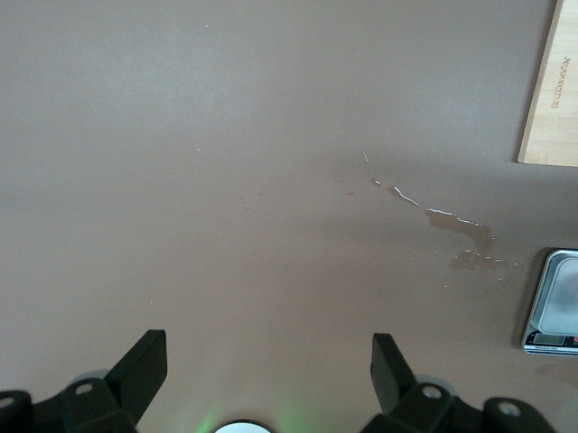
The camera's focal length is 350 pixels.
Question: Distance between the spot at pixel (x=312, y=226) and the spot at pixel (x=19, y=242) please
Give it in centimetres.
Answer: 49.7 centimeters.

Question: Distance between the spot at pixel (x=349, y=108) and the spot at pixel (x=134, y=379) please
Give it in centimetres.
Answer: 49.2 centimeters.

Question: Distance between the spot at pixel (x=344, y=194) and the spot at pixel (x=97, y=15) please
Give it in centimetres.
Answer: 44.8 centimeters.

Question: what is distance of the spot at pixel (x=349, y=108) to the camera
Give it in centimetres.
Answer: 53.4 centimeters.

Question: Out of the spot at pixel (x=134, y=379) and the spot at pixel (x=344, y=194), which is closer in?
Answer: The spot at pixel (x=134, y=379).

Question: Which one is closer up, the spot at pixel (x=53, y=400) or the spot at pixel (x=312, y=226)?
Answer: The spot at pixel (x=53, y=400).

